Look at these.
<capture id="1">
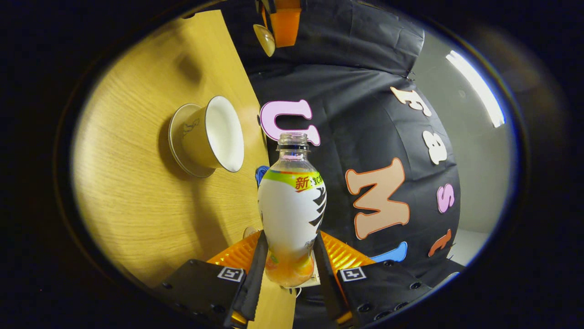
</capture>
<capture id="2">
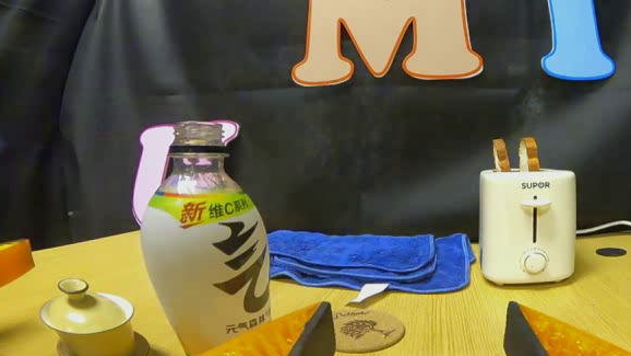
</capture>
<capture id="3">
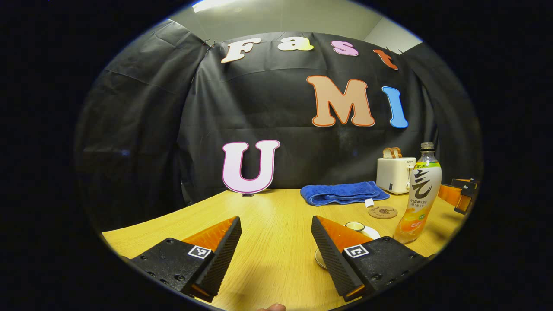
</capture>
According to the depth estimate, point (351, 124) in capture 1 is 0.760 m from the camera.
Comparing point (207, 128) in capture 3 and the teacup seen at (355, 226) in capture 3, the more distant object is point (207, 128) in capture 3.
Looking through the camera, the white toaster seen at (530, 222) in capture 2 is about 0.396 m away.
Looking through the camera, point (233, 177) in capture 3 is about 0.693 m away.
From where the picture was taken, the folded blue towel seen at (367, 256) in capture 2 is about 0.537 m away.
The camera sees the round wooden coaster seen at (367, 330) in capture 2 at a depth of 0.349 m.
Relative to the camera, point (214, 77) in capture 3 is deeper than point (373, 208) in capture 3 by 0.411 m.
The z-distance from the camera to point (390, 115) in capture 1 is 0.727 m.
